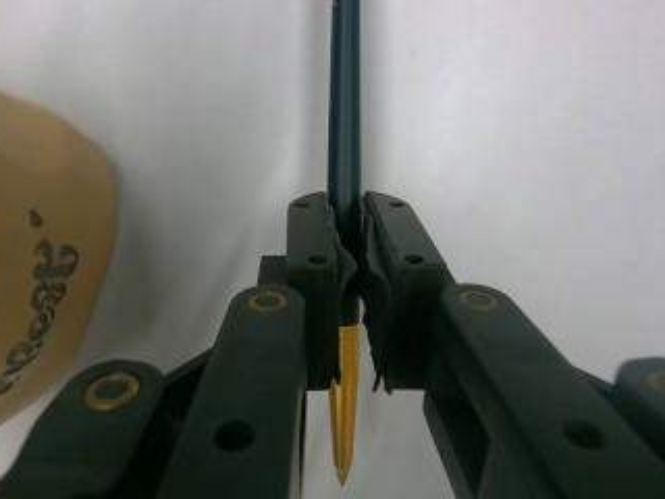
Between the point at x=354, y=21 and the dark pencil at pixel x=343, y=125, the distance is 2.7cm.
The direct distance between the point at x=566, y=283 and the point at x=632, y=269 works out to 1.8cm.
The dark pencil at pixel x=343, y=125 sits 10.0cm from the camera.
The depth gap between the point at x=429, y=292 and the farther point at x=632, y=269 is 4.6cm.
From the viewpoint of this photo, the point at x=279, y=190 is 12.0cm away.
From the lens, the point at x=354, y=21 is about 10.6cm away.
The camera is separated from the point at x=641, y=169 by 12.2cm.
